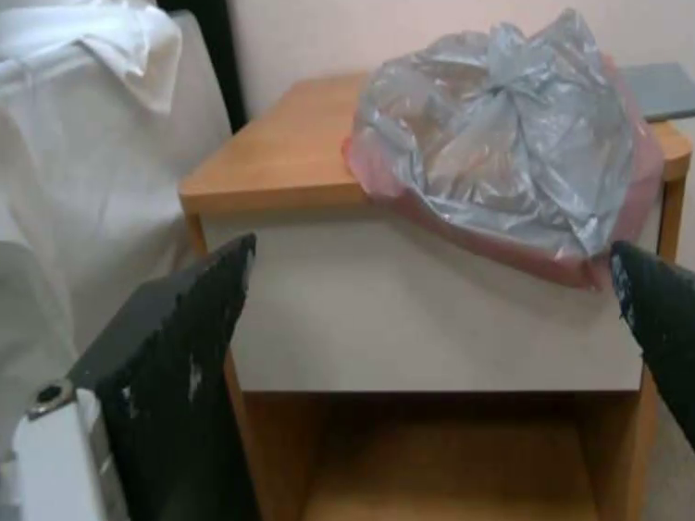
Please work out how wide the garbage bag is. Answer in centimetres.
=> 23.0
